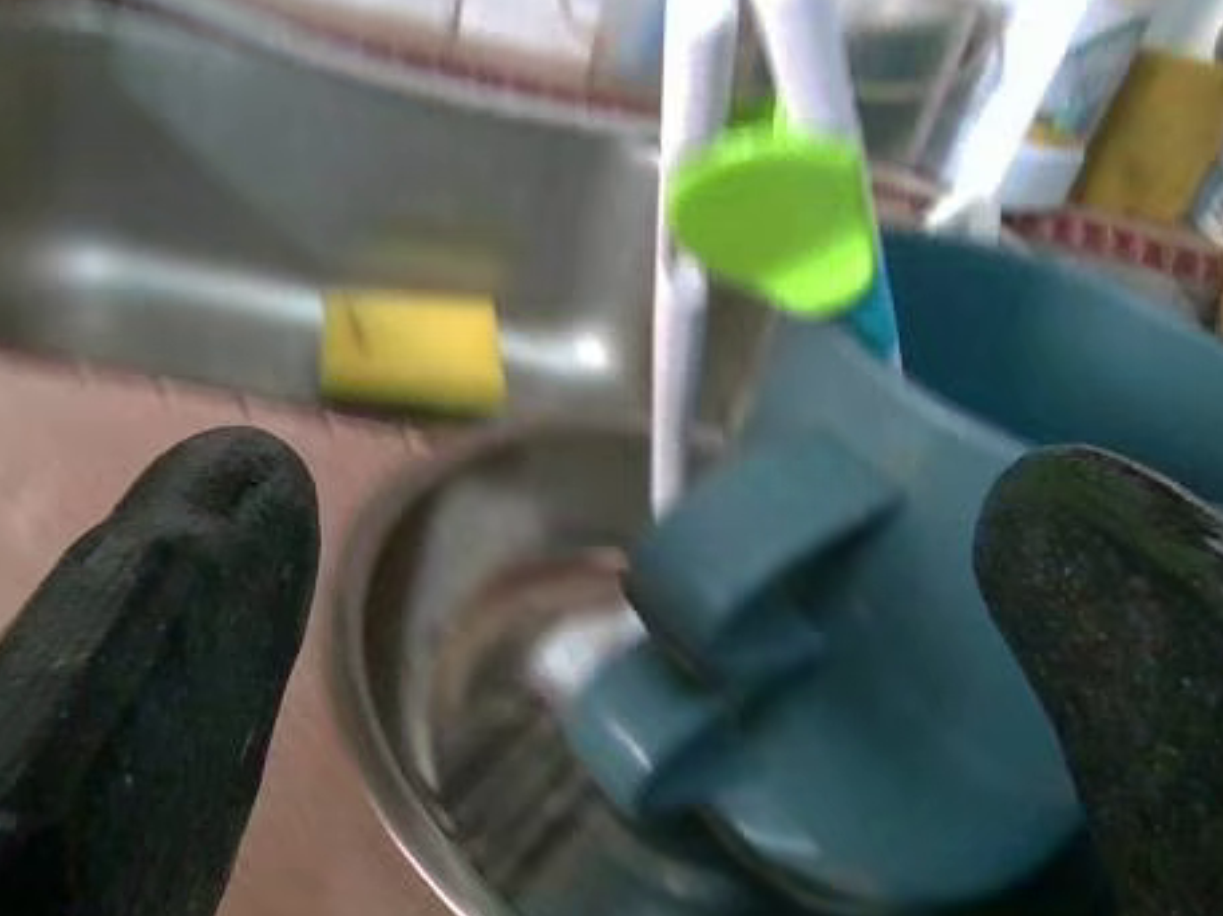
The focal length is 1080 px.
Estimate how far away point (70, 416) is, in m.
0.240
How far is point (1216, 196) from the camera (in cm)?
64.5
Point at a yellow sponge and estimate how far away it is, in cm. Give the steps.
Pixel: (397, 349)
Opposite edges: (322, 345), (498, 356)
Span in the image = √((498 − 322)² + (356 − 345)²) = 176 px
Physical span ≈ 9.2 cm
Distance from the camera = focal length × physical span ÷ span in the image = 1080 × 9.2 ÷ 176 = 56.5 cm
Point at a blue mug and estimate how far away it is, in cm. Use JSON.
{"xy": [825, 697], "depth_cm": 15.5}
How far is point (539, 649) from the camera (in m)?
0.209
